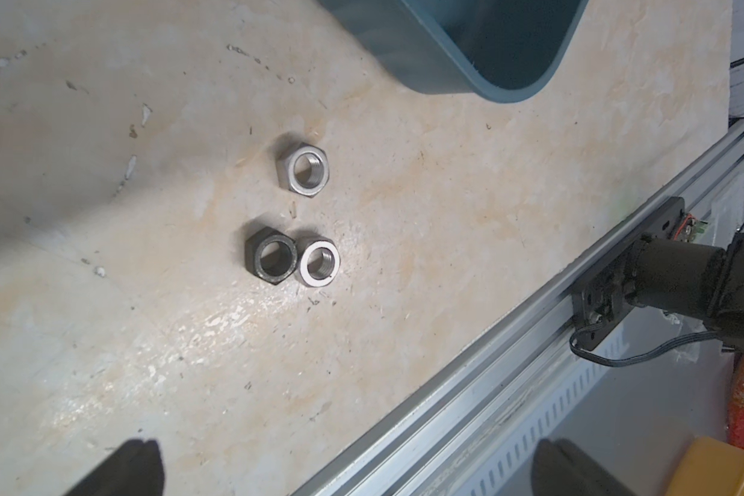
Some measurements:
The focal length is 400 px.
so is the small black nut at (x=271, y=264) left of the tool tip or what
yes
Say how the jaws should travel, in their own frame, to arrive at the small silver nut at (x=303, y=166). Measure in inches. A rough figure will do.
left: 1 in, up: 1 in and forward: 5 in
How far must the jaws travel forward to reach the level of the small black nut at (x=271, y=264)? Measure in inches. A rough figure will do.
4 in
